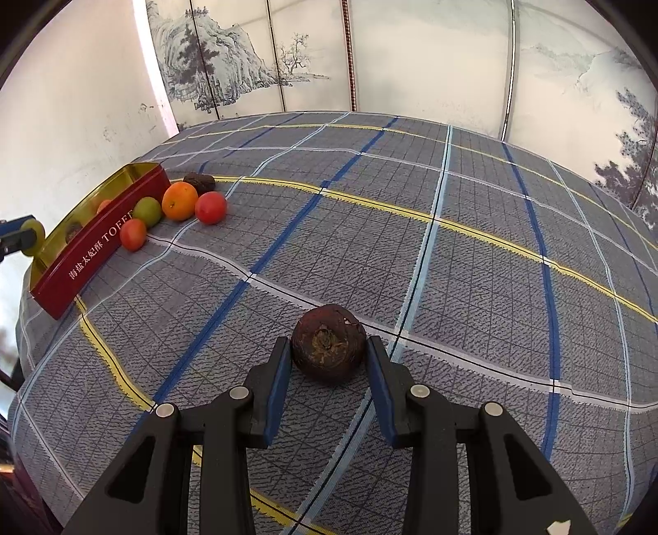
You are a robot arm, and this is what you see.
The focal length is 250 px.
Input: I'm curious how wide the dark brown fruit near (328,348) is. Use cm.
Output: roughly 3.4 centimeters
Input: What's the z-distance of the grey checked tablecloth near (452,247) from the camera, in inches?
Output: roughly 6.6 inches
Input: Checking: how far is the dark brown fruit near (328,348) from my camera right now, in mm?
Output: roughly 107 millimeters
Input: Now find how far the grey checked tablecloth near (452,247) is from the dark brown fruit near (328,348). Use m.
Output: roughly 0.123 meters
